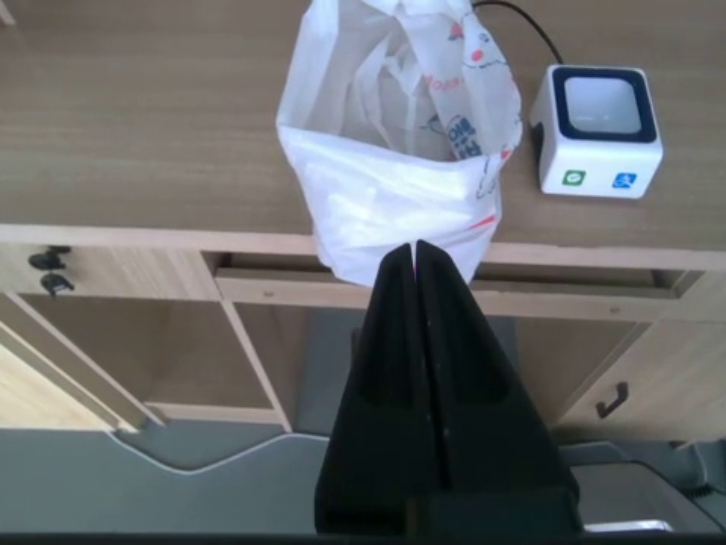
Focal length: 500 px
Find the distance between the spot at (x=586, y=388) and the camera.
A. 66.4 in
B. 146.1 in
C. 321.3 in
D. 30.2 in
D.
How far into the scene is the spot at (x=82, y=355), counting from the camera?
A. 30.9 in
B. 52.5 in
A.
Which of the spot at (x=570, y=351) and the spot at (x=94, y=494) is at the front, depth-wise?
A. the spot at (x=94, y=494)
B. the spot at (x=570, y=351)
B.
Kindly provide the distance between the spot at (x=570, y=351) and the spot at (x=522, y=271).
A. 14.2 in
B. 9.1 in
C. 5.8 in
A.
